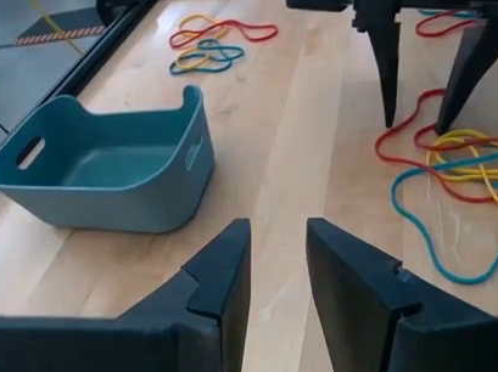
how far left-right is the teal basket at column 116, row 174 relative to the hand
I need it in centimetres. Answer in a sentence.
The off-center distance of the teal basket at column 116, row 174 from the gripper centerline is 11.7 cm left.
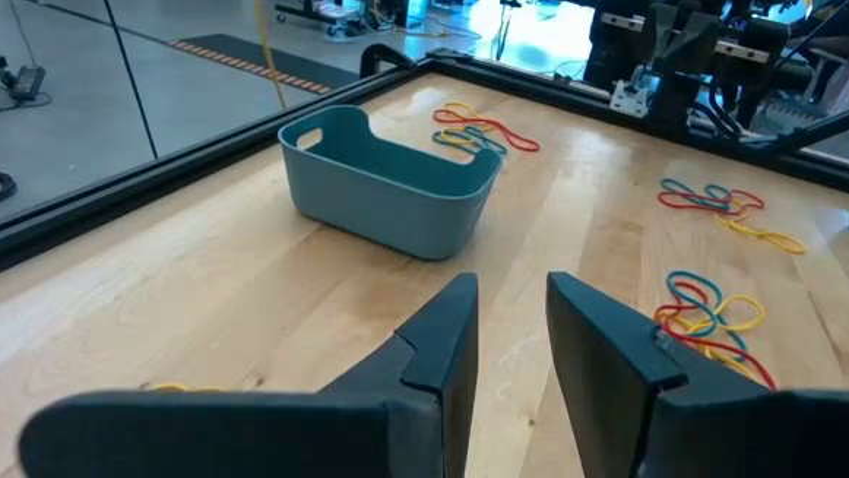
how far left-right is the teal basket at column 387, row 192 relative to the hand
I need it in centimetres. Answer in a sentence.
The off-center distance of the teal basket at column 387, row 192 from the gripper centerline is 6.3 cm left.
